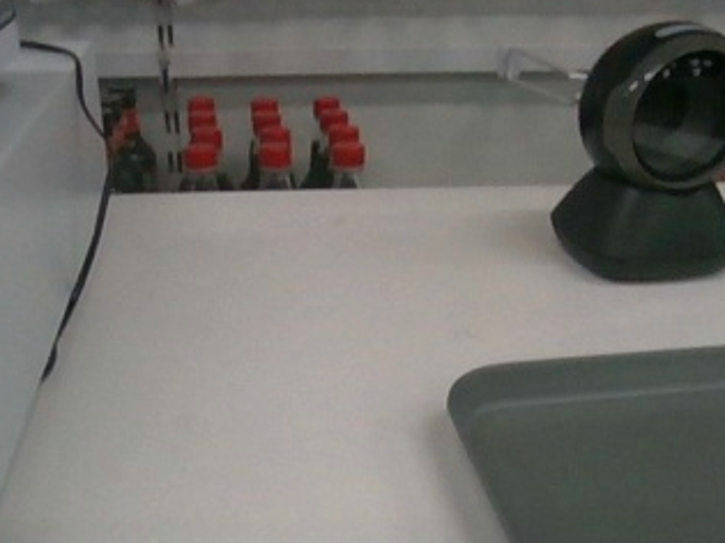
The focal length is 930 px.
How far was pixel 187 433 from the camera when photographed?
398mm

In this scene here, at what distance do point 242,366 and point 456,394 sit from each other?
115 mm

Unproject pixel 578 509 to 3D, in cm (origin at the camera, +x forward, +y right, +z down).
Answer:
(34.7, 8.2, 9.0)

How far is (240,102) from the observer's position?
1.169 meters

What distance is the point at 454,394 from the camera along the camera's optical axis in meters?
0.396

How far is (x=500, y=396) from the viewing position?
1.347 feet

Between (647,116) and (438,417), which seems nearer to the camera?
(438,417)

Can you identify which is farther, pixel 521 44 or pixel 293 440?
pixel 521 44

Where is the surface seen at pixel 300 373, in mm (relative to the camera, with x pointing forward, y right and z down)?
(450, -31, 50)

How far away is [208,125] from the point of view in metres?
1.036

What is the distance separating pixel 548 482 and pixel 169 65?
2.950 ft

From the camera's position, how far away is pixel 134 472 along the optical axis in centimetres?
36.9

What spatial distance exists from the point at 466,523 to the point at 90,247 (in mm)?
307

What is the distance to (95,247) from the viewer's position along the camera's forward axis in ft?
1.802

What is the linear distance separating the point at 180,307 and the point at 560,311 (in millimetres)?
212

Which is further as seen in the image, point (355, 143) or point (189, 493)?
point (355, 143)

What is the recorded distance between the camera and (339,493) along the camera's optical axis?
1.184 feet

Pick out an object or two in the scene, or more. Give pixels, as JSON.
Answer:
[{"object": "black cable", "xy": [104, 203]}]
